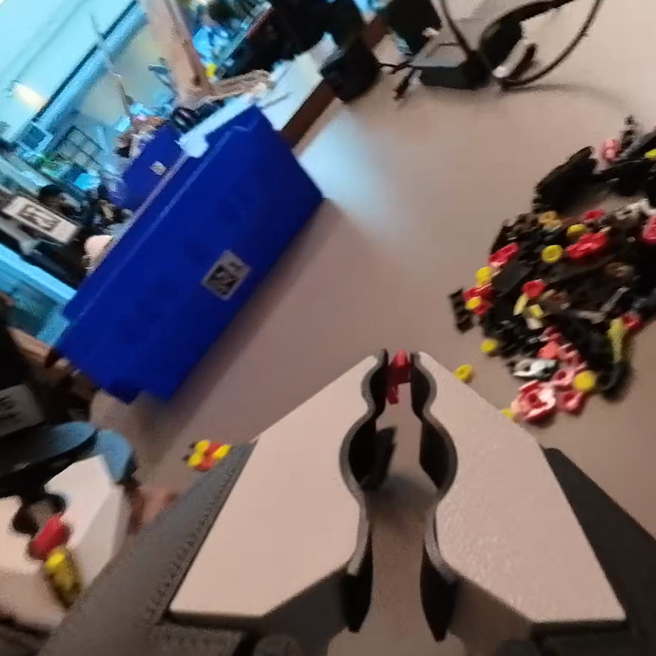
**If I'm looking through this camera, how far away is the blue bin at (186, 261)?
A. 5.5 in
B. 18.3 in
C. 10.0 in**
B. 18.3 in

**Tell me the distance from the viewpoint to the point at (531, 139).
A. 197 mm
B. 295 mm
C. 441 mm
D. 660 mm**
B. 295 mm

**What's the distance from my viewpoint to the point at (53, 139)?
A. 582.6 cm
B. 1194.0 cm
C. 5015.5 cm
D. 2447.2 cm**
A. 582.6 cm

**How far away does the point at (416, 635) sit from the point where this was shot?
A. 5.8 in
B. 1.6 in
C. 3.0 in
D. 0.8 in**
A. 5.8 in

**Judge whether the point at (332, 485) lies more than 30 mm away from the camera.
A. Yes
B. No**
A. Yes

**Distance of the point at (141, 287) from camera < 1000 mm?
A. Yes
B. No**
A. Yes

